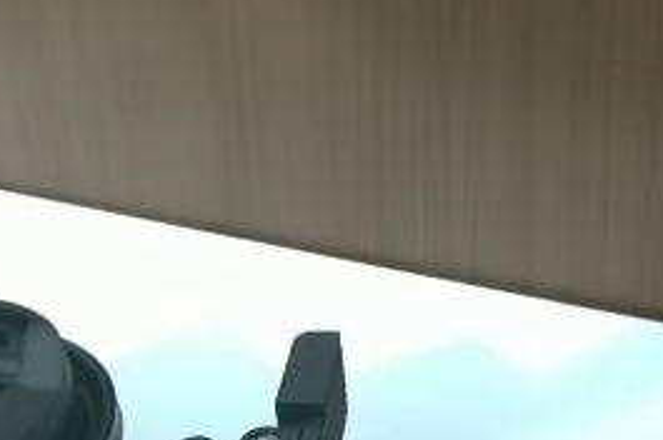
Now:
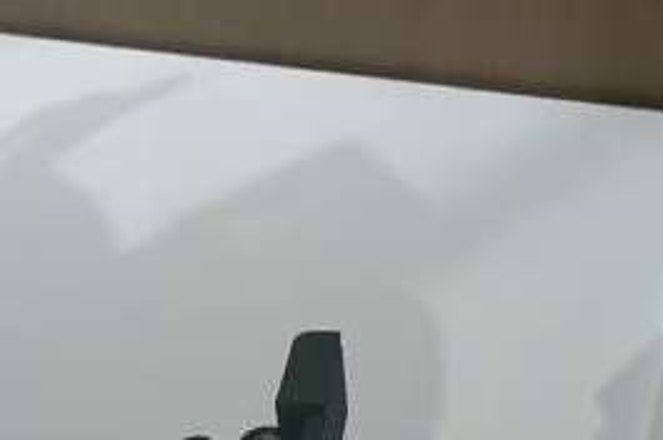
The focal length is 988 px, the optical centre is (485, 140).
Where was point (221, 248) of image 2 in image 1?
[363, 405]
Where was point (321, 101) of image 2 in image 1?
[444, 301]
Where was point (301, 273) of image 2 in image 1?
[423, 429]
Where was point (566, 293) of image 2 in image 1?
out of view
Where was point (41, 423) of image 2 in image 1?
out of view
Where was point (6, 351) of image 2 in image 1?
out of view
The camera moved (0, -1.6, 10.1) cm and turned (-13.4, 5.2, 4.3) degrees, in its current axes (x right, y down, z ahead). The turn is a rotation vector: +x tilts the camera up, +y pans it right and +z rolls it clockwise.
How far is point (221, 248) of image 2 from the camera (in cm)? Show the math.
Match in image 1: (363, 405)
Lens distortion: small
Corrected for the turn = (363, 405) rotated by (13.4, -5.2, -4.3) degrees = (288, 181)
Shift in x = 288 − 221 = 67 px
Pixels from centre = 288 − 485 = -197 px
Depth = (focal length × move right − pixels from centre × move ahead) / shift = (988 × 0 − (-197) × 10.1) / 67 = (0 − (-1989.7)) / 67 = 1989.7 / 67 = 29.7 cm
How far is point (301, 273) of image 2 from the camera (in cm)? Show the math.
Match in image 1: (423, 429)
Lens distortion: small
Corrected for the turn = (423, 429) rotated by (13.4, -5.2, -4.3) degrees = (349, 199)
Shift in y = 199 − 273 = -74 px
Pixels from centre = 199 − 140 = 59 px
Depth = (focal length × move down − pixels from centre × move ahead) / shift = (988 × (-1.6) − 59 × 10.1) / (-74) = (-1580.8 − 595.9) / (-74) = -2176.7 / (-74) = 29.4 cm
